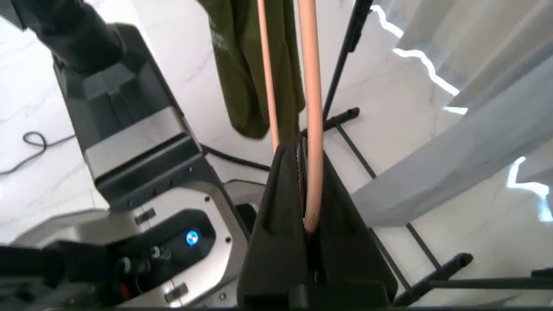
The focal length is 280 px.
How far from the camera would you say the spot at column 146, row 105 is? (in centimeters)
About 41.4 cm
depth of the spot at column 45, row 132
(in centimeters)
About 115.8 cm
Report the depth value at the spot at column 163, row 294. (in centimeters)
About 32.2 cm
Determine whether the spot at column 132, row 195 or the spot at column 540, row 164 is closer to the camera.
The spot at column 132, row 195
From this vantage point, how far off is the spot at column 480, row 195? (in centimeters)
About 113.9 cm
